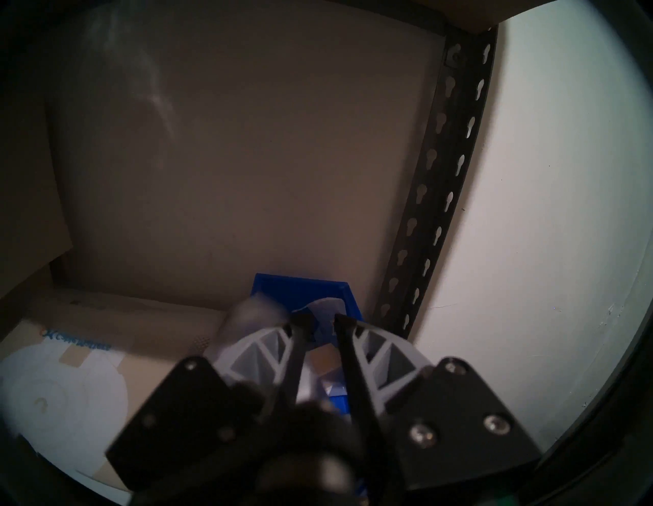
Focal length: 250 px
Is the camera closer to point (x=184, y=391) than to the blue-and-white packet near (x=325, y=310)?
yes

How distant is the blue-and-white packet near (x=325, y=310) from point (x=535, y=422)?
~31.2in

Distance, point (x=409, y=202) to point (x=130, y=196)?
~12.4in

